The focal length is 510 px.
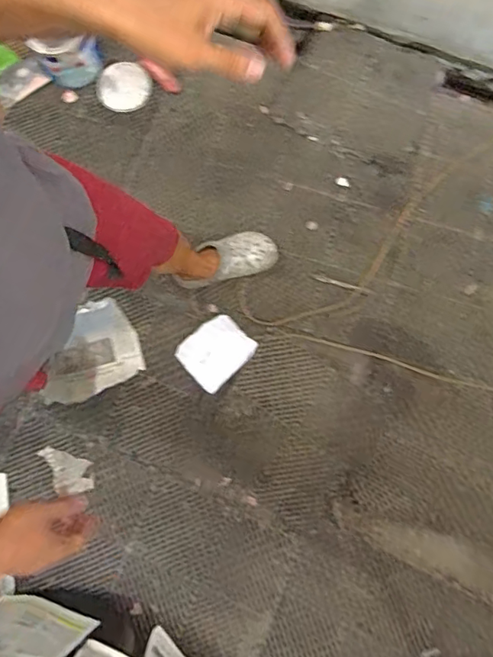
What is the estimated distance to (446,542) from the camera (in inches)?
57.69

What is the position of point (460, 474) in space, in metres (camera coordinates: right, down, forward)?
(0.553, 0.364, 1.452)

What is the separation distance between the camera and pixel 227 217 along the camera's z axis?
4.790 ft

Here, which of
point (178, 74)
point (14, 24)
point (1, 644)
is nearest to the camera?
point (14, 24)

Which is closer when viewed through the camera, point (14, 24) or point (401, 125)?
point (14, 24)

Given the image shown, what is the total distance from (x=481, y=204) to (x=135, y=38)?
1.36 metres

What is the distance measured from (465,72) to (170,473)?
1482 mm

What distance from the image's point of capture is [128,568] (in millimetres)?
1423

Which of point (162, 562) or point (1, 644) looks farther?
point (162, 562)

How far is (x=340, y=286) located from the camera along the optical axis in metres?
1.46

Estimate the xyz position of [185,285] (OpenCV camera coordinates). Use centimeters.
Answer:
(-17.3, -12.7, 141.7)

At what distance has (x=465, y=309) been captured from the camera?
4.897 ft

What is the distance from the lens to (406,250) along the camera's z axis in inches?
58.12

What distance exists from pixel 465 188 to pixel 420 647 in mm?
1218

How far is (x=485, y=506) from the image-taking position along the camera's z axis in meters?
1.45

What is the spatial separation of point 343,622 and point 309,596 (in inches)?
4.16

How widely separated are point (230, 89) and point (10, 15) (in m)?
1.14

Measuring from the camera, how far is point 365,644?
57.76 inches

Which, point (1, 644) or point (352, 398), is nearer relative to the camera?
point (1, 644)

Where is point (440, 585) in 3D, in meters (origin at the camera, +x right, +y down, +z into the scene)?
(0.487, 0.635, 1.460)

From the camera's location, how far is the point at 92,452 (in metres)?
1.42

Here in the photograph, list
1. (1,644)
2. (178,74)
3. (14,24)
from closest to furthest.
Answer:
(14,24)
(1,644)
(178,74)

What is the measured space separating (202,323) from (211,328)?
0.091 feet
